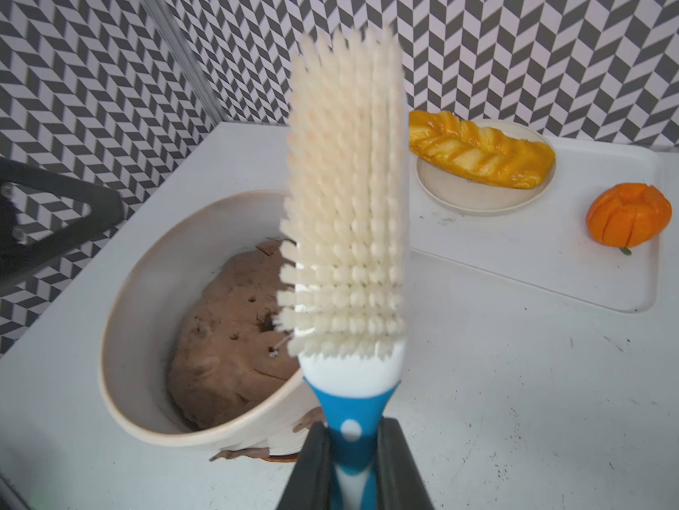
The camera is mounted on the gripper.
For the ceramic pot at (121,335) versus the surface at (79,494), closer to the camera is the ceramic pot at (121,335).
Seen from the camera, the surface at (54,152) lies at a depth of 19.3 inches.
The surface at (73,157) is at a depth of 20.2 inches.
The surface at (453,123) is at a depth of 17.2 inches.
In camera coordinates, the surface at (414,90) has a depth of 20.1 inches.
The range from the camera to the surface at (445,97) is 19.6 inches.
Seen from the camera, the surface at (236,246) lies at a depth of 11.7 inches.
